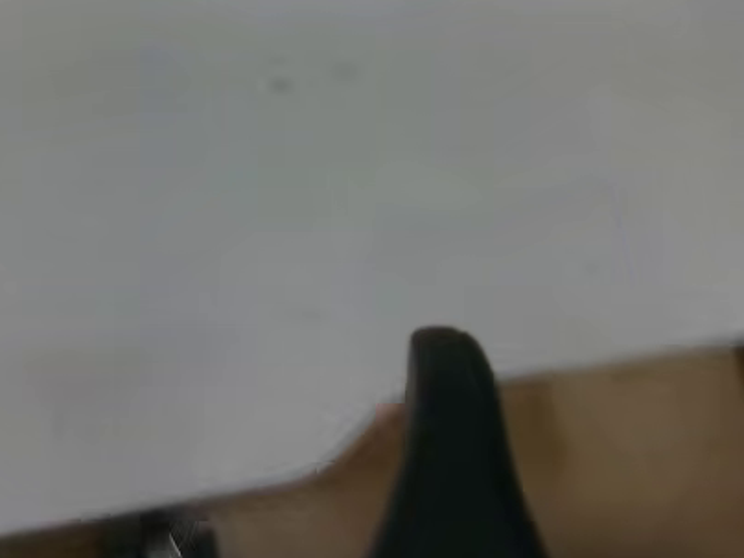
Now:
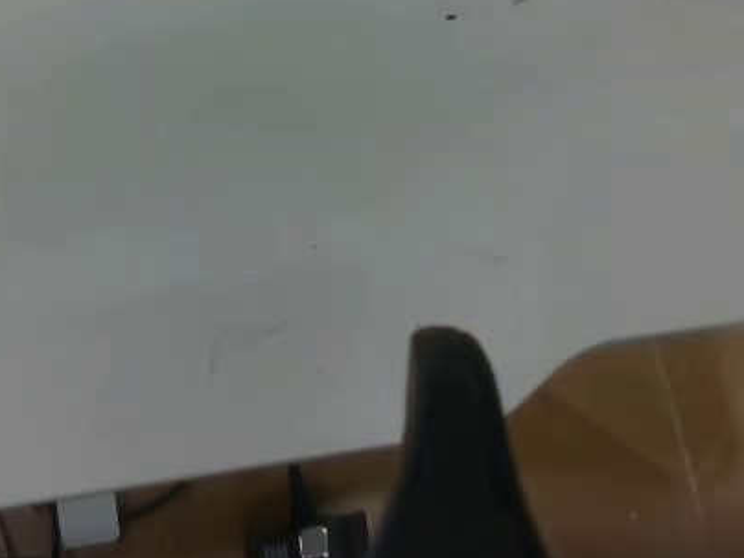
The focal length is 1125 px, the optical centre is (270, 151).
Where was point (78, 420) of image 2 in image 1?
out of view
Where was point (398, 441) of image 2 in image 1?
[231, 488]
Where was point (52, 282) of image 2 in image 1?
out of view
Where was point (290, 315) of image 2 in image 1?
[134, 371]
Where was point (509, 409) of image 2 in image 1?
[333, 457]
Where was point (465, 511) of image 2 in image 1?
on the gripper
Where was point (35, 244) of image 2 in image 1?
out of view
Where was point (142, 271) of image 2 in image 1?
out of view
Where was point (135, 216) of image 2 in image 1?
out of view
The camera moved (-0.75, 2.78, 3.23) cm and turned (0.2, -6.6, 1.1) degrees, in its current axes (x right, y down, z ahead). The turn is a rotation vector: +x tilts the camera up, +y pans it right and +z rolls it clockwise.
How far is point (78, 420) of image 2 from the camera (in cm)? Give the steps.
In image 1: out of view, so can't triangulate
Depth ~ 40.2 cm
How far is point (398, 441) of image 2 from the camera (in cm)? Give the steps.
In image 1: (231, 488)
Lens distortion: small
Corrected for the turn = (231, 488) rotated by (-0.2, 6.6, -1.1) degrees = (367, 493)
Shift in y = 493 - 441 = 52 px
Pixels from centre = 493 - 151 = 342 px
Depth = (focal length * move down - pixels from centre * move ahead) / shift = (1125 * 2.78 - 342 * 3.23) / 52 = (3127.5 - 1104.66) / 52 = 2022.84 / 52 = 38.9 cm
